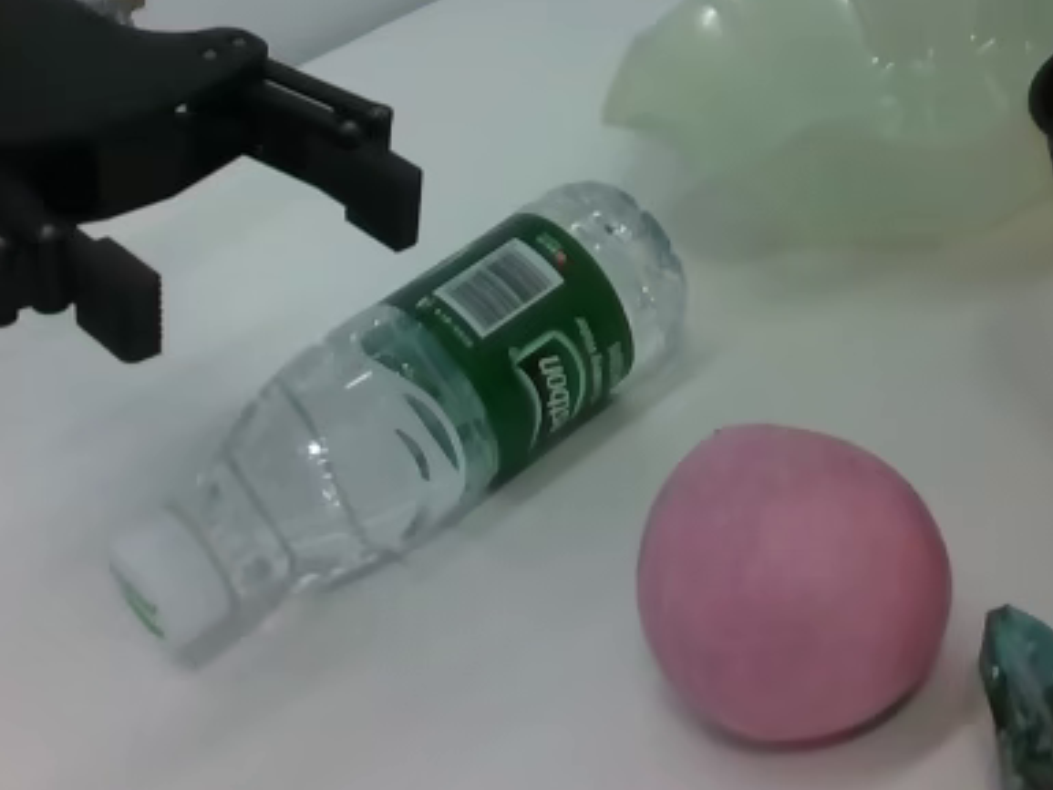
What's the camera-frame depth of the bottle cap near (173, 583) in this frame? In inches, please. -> It's 16.5 in away.
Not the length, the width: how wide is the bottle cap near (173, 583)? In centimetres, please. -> It's about 2.3 cm across.
